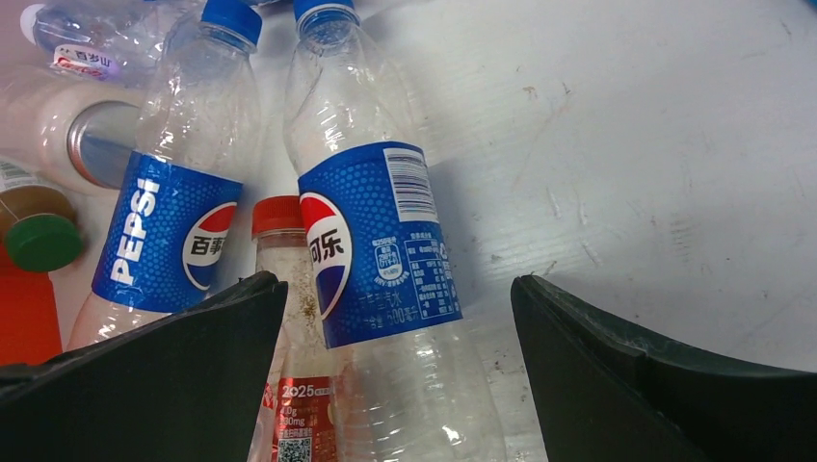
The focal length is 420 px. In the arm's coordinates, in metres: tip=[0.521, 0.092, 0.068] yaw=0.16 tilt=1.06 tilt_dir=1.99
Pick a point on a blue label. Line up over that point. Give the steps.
Blue label: at (386, 294)
Where the gripper would land: (400, 281)
Error right in the picture ≈ -0.005 m
Error up in the picture ≈ -0.004 m
Picture right, in the arm's axes = (cos(yaw), sin(yaw)) = (cos(0.16), sin(0.16)) = (0.987, 0.159)
Picture up, in the arm's axes = (-sin(yaw), cos(yaw)) = (-0.159, 0.987)
Move = error right * picture right + error up * picture up = -0.005 * (0.987, 0.159) + (-0.004) * (-0.159, 0.987) = (-0.004, -0.005) m
New position = tip + move = (0.521, 0.092) + (-0.004, -0.005) = (0.517, 0.087) m
Length of the move = sqrt((-0.004)^2 + (-0.005)^2) = 0.006 m
Lined up to begin with (within 0.02 m)? 0.006 < 0.02, so yes
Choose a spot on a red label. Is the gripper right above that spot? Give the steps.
Red label: at (304, 443)
Where the gripper would land: (400, 281)
Error right in the picture ≈ -0.045 m
Error up in the picture ≈ -0.065 m
Picture right, in the arm's axes = (cos(yaw), sin(yaw)) = (cos(0.16), sin(0.16)) = (0.987, 0.159)
Picture up, in the arm's axes = (-sin(yaw), cos(yaw)) = (-0.159, 0.987)
Move = error right * picture right + error up * picture up = -0.045 * (0.987, 0.159) + (-0.065) * (-0.159, 0.987) = (-0.034, -0.071) m
New position = tip + move = (0.521, 0.092) + (-0.034, -0.071) = (0.487, 0.021) m
Length of the move = sqrt((-0.034)^2 + (-0.071)^2) = 0.079 m
Lined up (within 0.02 m)? 0.079 >= 0.02, so no
